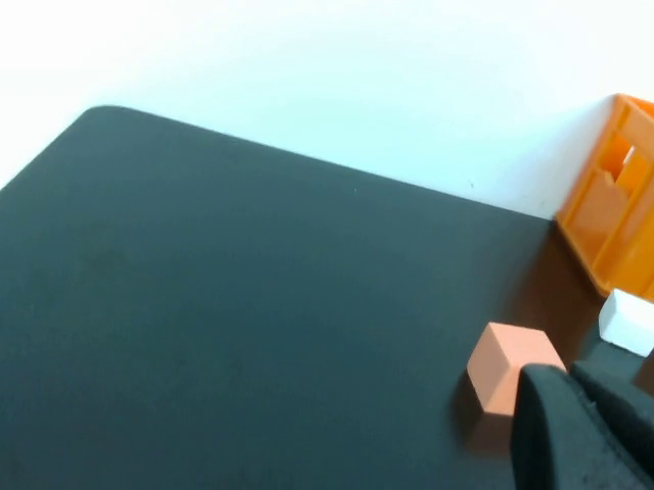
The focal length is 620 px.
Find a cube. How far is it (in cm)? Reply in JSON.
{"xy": [507, 347], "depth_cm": 34.6}
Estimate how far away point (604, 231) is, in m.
0.532
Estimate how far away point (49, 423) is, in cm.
27.1
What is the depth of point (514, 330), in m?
0.364
